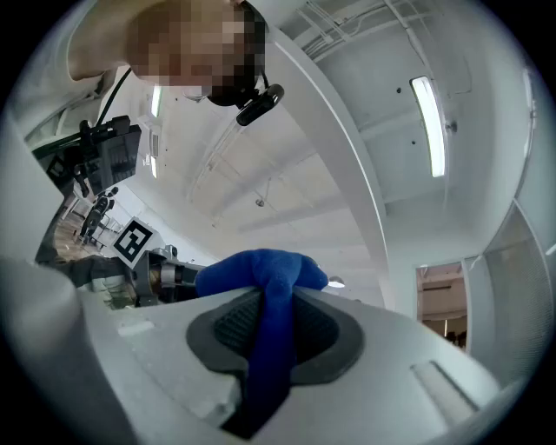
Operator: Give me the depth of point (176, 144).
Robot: 272.2 cm
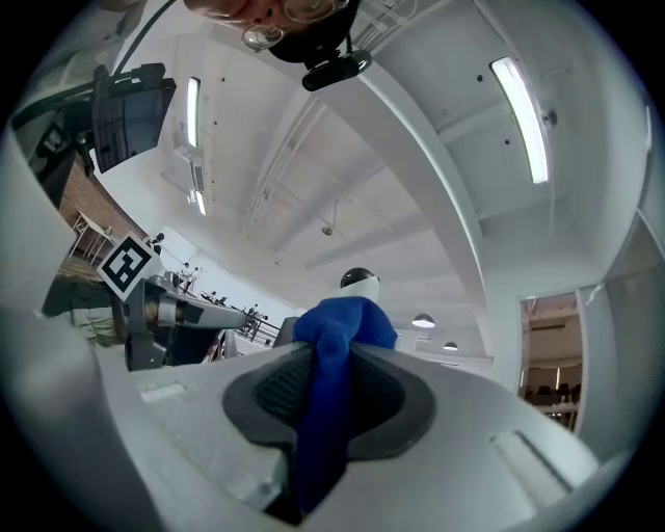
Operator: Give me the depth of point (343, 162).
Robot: 223.2 cm
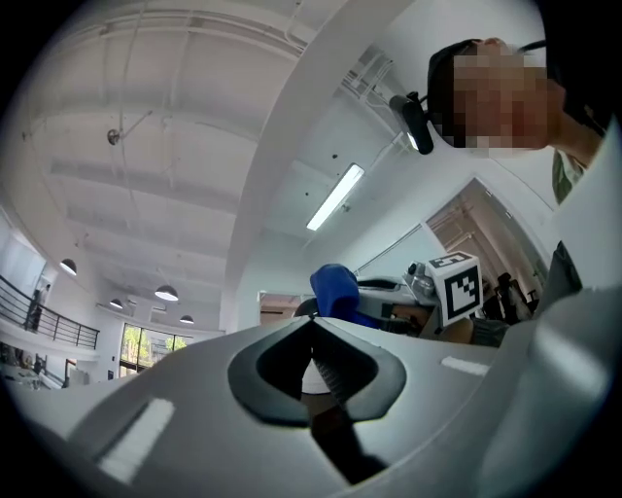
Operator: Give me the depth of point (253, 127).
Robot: 159.2 cm
